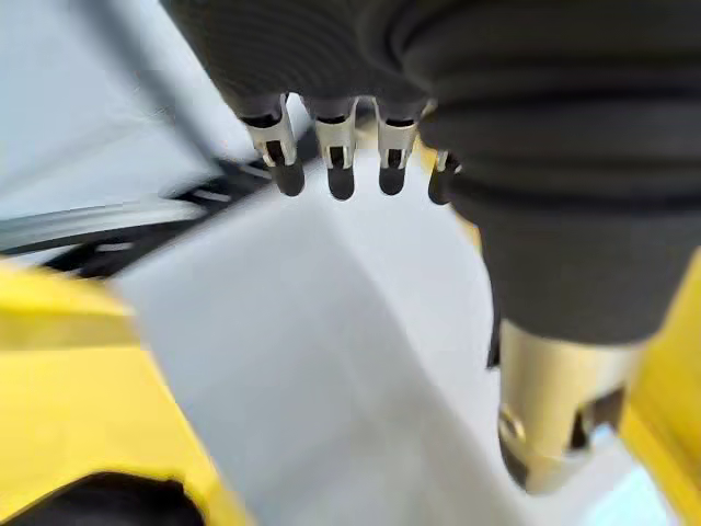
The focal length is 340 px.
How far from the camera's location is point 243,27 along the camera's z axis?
0.076m

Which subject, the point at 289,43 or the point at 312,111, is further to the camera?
the point at 312,111

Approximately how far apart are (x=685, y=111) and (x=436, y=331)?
68.7 centimetres

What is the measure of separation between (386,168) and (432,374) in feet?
1.869

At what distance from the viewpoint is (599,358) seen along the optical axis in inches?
2.53

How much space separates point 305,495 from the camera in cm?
61.4

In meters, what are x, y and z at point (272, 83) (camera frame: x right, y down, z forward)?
(-0.023, -0.053, 0.091)

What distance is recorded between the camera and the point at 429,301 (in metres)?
0.725

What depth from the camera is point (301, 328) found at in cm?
68.9

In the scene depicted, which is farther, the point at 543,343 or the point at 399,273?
the point at 399,273

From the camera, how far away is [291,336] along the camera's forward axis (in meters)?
0.683

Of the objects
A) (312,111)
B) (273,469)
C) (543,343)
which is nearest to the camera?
(543,343)

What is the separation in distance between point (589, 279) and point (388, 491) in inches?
26.82

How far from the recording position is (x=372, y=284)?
72.2 centimetres

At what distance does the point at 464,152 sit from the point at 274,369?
2.161 ft

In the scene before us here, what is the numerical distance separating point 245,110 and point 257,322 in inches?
23.86

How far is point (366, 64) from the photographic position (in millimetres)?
76

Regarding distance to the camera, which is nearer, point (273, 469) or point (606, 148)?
point (606, 148)

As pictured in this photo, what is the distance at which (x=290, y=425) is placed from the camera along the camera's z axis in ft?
2.103

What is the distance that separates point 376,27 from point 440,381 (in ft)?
2.250

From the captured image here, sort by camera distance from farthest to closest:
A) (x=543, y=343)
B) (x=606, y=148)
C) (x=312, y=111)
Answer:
(x=312, y=111)
(x=543, y=343)
(x=606, y=148)

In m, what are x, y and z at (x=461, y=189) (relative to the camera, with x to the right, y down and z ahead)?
(0.020, -0.018, 0.067)

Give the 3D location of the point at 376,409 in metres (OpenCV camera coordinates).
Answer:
(0.035, 0.243, 0.659)
